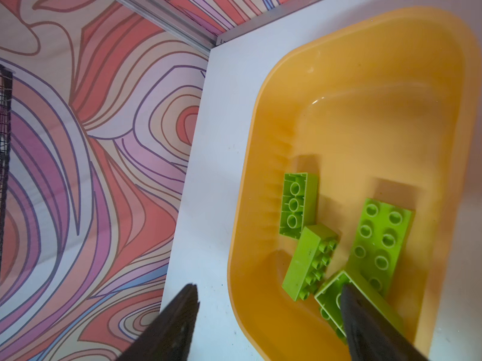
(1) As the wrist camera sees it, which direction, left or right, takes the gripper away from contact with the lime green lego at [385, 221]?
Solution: left
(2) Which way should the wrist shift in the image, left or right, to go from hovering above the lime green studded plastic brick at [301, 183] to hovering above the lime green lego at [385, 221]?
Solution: right
